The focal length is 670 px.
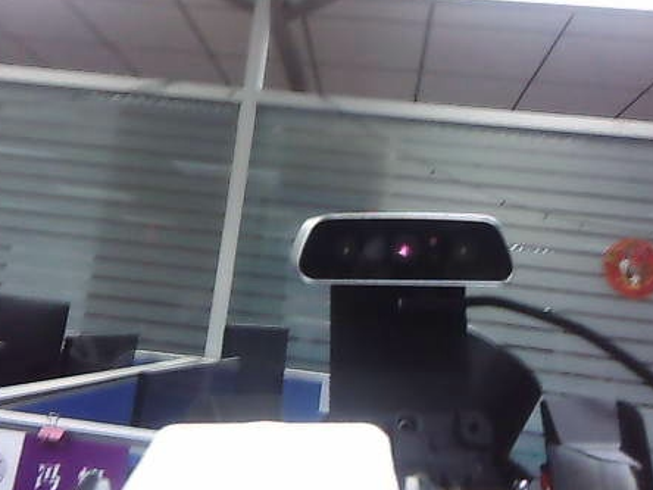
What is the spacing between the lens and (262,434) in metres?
0.108

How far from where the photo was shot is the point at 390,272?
8.18 inches

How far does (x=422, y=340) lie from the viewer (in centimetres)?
21.7

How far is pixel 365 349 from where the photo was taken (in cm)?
21.8

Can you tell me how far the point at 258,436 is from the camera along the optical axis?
0.108m

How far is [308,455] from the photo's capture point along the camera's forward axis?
0.103 meters

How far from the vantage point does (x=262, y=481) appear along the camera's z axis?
0.318 feet
